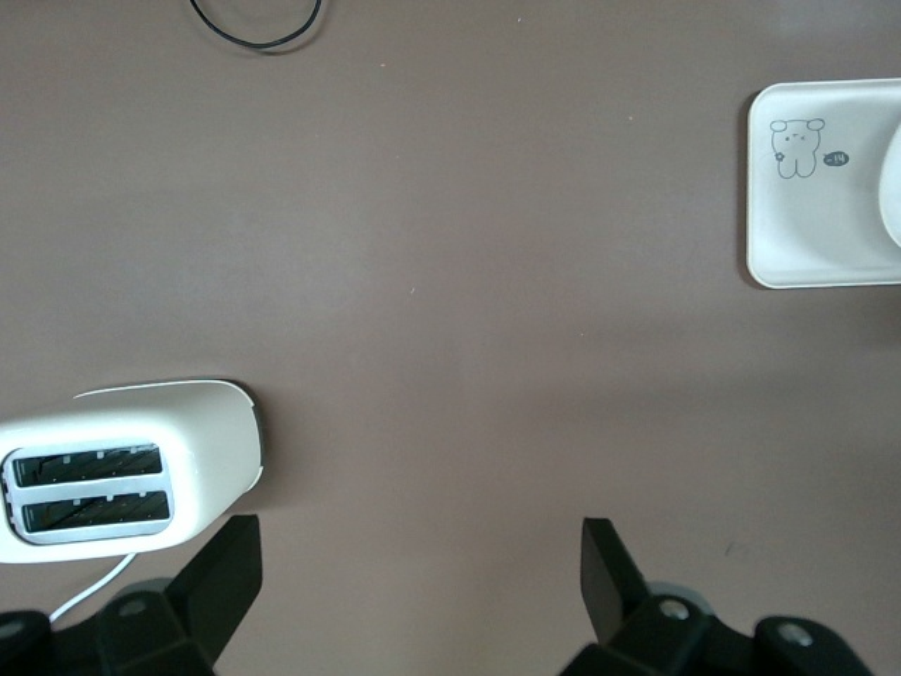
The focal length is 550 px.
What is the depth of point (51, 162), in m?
0.594
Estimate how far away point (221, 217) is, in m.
0.602
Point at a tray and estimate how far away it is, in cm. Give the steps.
Pixel: (821, 137)
Opposite edges: (824, 82), (824, 285)
Size in the image = 285 − 82 = 203 px
True size ≈ 22.1 cm
Distance from the camera = focal length × true size ÷ size in the image = 550 × 22.1 ÷ 203 = 59.9 cm
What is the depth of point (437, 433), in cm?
62.8
